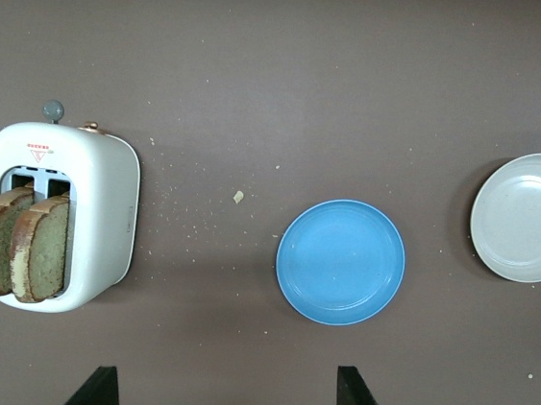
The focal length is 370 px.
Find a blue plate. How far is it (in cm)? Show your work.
Location: (341, 250)
Endpoints: (277, 262), (404, 262)
Size in the image = 404 - 277 = 127 px
True size ~ 19.7 cm
Distance = focal length * true size / size in the image = 370 * 19.7 / 127 = 57.4 cm
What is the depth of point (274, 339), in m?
0.61
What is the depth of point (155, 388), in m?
0.63
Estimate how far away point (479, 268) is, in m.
0.60
